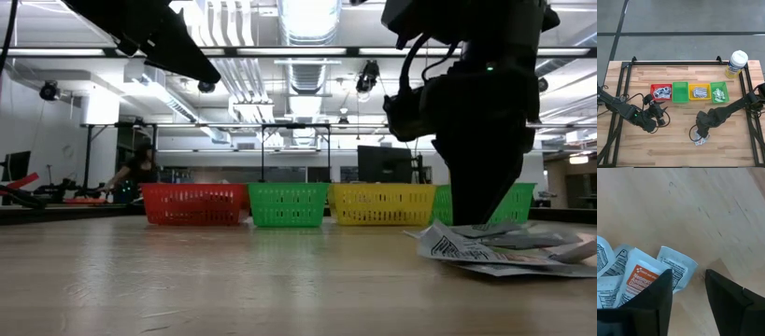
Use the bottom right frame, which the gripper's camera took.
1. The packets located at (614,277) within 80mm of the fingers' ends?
Yes.
